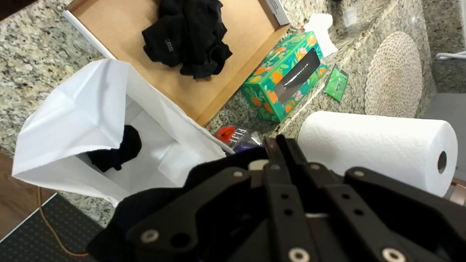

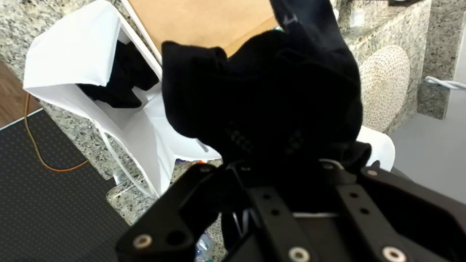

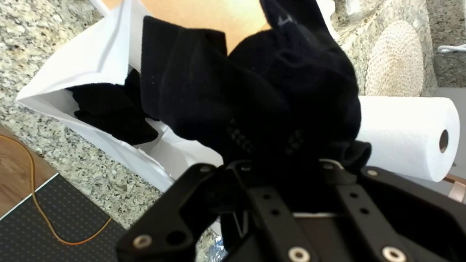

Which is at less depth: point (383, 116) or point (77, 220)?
point (383, 116)
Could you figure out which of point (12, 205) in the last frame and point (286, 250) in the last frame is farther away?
point (12, 205) in the last frame
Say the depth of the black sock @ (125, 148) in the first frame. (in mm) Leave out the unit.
534
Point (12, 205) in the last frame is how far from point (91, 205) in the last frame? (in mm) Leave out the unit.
308
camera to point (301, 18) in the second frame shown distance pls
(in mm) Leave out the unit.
130
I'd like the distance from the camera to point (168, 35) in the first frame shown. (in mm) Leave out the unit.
530
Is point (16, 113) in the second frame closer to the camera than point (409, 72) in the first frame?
nope
